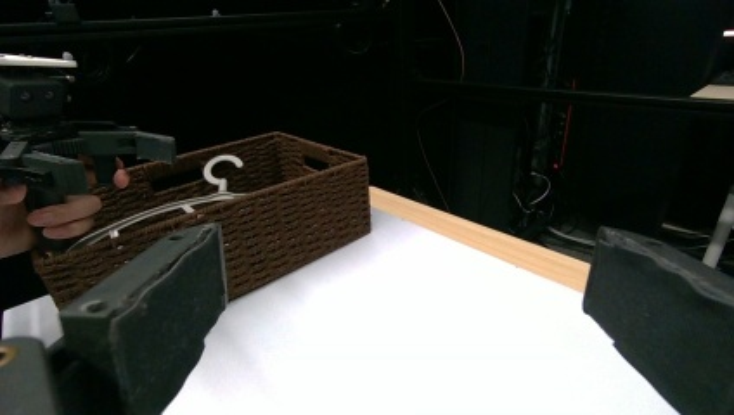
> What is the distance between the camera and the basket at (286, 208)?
47 centimeters
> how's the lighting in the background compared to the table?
background is very dark, table is bright
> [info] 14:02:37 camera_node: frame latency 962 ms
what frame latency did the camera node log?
the camera node logged a frame latency of 962 ms.
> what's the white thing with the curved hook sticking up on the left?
it's a white clothes hanger.
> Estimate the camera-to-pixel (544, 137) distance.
174 centimeters
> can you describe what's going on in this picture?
a brown woven basket with a white hanger in it sits on a white surface with a light wooden edge. a hand and a dark gripper are at the left by the basket, and two dark gripper jaws frame the foreground. the background is mostly black, with some cables visible on the right.
